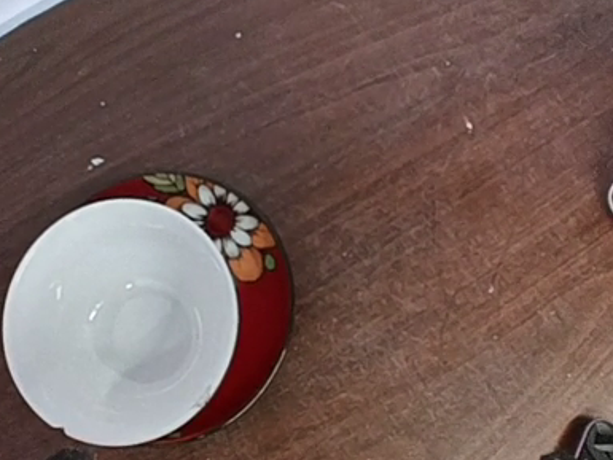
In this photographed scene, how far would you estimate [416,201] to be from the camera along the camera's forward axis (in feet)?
1.067

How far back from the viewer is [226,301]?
23.6 cm

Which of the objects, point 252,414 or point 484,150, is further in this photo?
point 484,150

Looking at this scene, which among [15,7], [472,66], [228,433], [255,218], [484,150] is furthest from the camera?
[15,7]

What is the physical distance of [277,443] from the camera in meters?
0.276

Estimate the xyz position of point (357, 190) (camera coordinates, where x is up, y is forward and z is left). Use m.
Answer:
(0.024, 0.329, -0.031)

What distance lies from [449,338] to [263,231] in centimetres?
12.2

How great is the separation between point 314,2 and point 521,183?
207mm

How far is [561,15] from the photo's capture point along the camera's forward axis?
383mm

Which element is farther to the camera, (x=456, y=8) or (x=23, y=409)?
(x=456, y=8)

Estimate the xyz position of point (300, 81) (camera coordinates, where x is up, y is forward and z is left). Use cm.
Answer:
(10.2, 36.0, 0.4)

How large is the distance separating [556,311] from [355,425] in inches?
5.41

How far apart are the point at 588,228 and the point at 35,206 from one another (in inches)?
14.42

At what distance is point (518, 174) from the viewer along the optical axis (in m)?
0.331

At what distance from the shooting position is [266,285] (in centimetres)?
29.1

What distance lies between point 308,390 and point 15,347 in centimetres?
15.5

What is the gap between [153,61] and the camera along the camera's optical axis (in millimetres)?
372

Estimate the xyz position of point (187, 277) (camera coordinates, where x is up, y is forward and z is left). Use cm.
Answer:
(-2.4, 26.2, 5.9)

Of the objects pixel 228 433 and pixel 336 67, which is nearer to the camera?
pixel 228 433

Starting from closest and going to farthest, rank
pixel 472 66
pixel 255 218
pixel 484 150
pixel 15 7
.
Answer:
pixel 255 218, pixel 484 150, pixel 472 66, pixel 15 7

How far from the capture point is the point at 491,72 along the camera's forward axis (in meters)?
0.360

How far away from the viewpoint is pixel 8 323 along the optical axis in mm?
230

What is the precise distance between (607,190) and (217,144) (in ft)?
0.869
